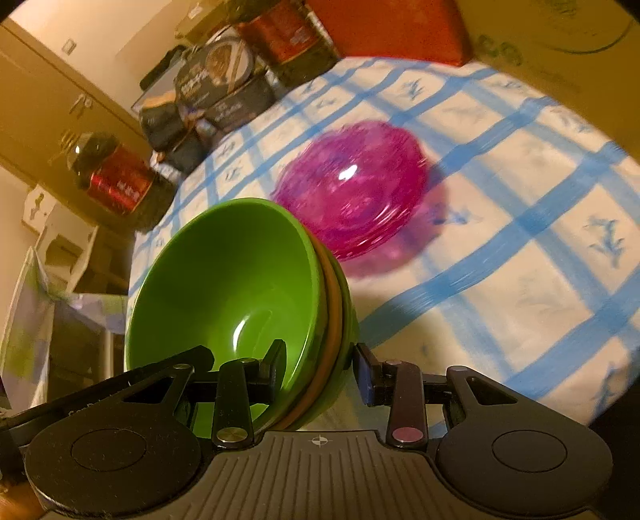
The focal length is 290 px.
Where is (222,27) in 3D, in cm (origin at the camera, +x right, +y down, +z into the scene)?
(-49.3, -127.3, 106.8)

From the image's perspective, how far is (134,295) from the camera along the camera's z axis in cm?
56.4

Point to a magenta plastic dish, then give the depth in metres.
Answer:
(352, 192), 0.343 metres

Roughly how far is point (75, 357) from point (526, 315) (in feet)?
5.252

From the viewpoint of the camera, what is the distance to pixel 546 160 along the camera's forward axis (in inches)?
9.21

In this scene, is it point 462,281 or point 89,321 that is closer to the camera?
point 462,281

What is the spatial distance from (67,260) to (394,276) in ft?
6.800

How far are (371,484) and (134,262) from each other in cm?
76.2

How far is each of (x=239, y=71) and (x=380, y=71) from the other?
11.76 inches

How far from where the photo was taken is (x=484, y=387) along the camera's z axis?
74 mm

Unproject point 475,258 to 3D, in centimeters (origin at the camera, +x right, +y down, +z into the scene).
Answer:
(14.1, -1.6, 24.5)

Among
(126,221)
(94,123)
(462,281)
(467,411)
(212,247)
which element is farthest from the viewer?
(94,123)

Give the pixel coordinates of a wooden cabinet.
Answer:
(48, 112)

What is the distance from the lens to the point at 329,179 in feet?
1.176

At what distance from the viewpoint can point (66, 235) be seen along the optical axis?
1.229 meters

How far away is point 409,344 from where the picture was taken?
9.66 inches

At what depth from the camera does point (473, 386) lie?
7.7 centimetres

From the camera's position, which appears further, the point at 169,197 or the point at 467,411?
the point at 169,197

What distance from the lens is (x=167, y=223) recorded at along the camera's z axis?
613mm
